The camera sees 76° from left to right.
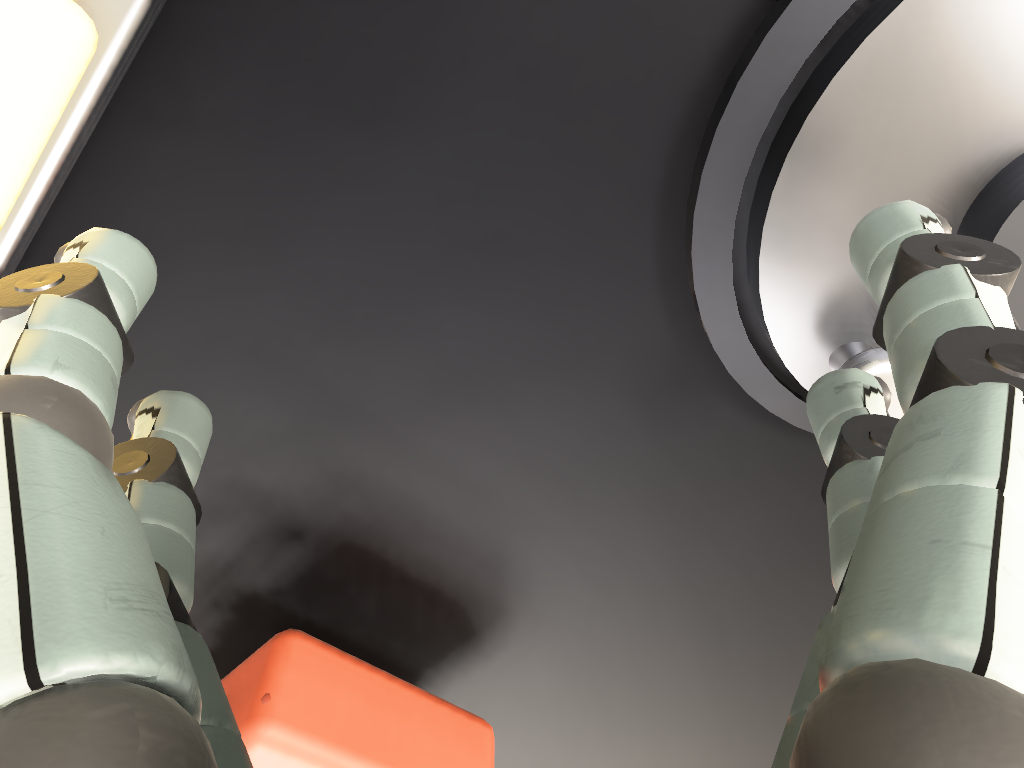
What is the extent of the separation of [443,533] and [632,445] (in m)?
0.08

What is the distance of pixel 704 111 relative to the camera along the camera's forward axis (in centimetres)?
16.9

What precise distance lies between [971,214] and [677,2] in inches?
3.42

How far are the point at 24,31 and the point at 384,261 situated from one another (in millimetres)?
93

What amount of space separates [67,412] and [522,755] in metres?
0.34

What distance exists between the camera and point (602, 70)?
163mm

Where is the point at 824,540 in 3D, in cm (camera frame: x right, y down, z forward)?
(12.4, 6.2, 26.1)

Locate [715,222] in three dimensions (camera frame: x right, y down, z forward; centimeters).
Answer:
(5.4, -4.3, 17.6)

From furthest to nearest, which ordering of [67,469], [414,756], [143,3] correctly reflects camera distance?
[414,756], [143,3], [67,469]

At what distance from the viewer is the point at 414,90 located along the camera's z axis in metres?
0.17

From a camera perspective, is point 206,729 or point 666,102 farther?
point 666,102

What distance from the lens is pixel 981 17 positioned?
5.47 inches

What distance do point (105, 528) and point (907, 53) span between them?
6.77 inches

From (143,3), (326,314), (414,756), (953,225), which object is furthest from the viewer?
(414,756)

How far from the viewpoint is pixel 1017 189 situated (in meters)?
0.15

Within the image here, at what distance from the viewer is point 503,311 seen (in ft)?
0.66

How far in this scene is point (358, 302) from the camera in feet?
0.65

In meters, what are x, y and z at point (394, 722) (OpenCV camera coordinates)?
(-0.045, 0.129, 0.250)

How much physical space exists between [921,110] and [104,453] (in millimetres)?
172

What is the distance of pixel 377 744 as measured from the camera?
239 millimetres

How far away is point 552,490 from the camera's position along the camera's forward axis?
0.800ft

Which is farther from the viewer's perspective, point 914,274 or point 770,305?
point 770,305

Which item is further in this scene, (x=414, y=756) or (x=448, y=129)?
(x=414, y=756)
